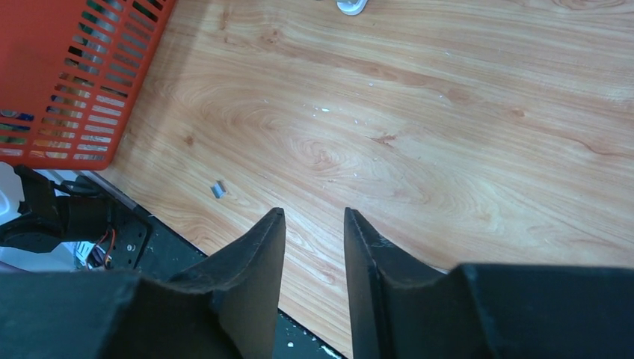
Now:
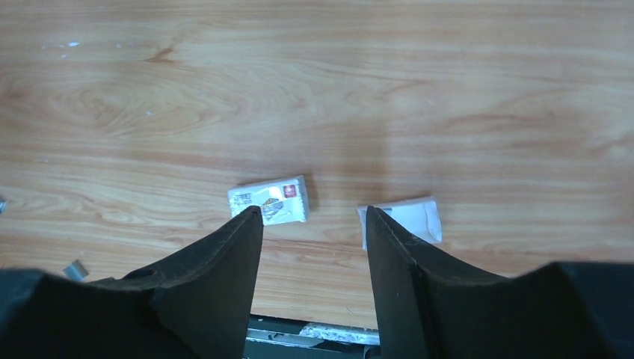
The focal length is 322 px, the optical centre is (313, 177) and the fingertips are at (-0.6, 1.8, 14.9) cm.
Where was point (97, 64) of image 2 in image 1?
[334, 128]
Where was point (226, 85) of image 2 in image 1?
[426, 179]
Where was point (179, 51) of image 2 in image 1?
[400, 141]
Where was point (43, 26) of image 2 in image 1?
[311, 93]
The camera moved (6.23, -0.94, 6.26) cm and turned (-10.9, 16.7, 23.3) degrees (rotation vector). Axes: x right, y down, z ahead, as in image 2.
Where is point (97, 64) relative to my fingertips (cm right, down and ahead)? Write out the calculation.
In image 1: (334, 128)
Lens distortion: small
Corrected for the turn = (334, 128) rotated by (10.9, -16.7, -23.3) degrees = (203, 76)
Parallax in x = 203 - 97 = 106 px
Pixels from centre = 203 - 313 = -110 px
Depth = (focal length * move right - pixels from centre * move ahead) / parallax = (322 * 6.23 - (-110) * 6.26) / 106 = (2006.06 - (-688.6)) / 106 = 2694.66 / 106 = 25.4 cm
Right of the camera ~ -17.3 cm
Down from the camera ~ -9.1 cm
From the fingertips = (right, down, depth) - fingertips = (-17.3, -9.1, 25.4) - (-0.6, 1.8, 14.9) = (-16.7, -10.9, 10.5) cm
Between the fingers? no
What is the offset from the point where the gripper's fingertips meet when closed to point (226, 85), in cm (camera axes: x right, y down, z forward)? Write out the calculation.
In image 1: (426, 179)
Lens distortion: small
Corrected for the turn = (426, 179) rotated by (10.9, -16.7, -23.3) degrees = (311, 94)
Parallax in x = 311 - 226 = 85 px
Pixels from centre = 311 - 313 = -2 px
Depth = (focal length * move right - pixels from centre * move ahead) / parallax = (322 * 6.23 - (-2) * 6.26) / 85 = (2006.06 - (-12.52)) / 85 = 2018.58 / 85 = 23.7 cm
Right of the camera = (x - centre x) * depth / focal length = (226 - 313) * 23.7 / 322 = -6.4 cm
Down from the camera = (y - centre y) * depth / focal length = (85 - 177) * 23.7 / 322 = -6.8 cm
From the fingertips = (right, down, depth) - fingertips = (-6.4, -6.8, 23.7) - (-0.6, 1.8, 14.9) = (-5.8, -8.6, 8.8) cm
Between the fingers? no
